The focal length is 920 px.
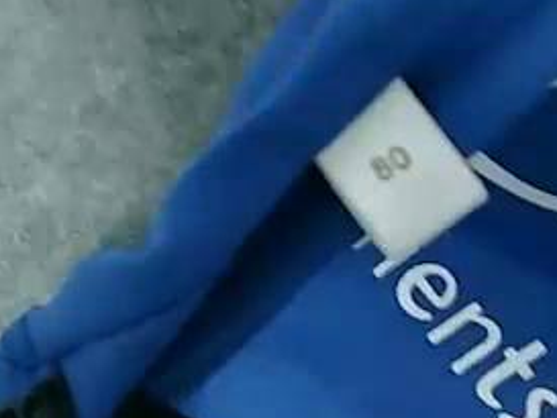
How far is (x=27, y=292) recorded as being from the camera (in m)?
0.241

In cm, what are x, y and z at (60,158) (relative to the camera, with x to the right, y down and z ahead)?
(-5.8, -1.4, 23.9)

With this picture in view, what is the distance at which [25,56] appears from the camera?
9.47 inches

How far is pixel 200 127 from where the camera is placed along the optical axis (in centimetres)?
23.3

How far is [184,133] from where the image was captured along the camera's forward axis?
23.3 cm

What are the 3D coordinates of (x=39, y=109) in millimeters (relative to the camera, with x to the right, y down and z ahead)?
(-63, -27, 240)

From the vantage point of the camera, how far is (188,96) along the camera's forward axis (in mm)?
233

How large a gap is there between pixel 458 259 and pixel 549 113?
0.033 m

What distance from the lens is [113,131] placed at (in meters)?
0.237

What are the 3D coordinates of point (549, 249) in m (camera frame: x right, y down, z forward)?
(0.052, 0.008, 0.190)

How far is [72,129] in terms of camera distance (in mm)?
239

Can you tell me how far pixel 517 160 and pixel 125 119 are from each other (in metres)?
0.098

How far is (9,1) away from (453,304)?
140 mm

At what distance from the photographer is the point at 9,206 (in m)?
0.242

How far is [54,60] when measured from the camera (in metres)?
0.239
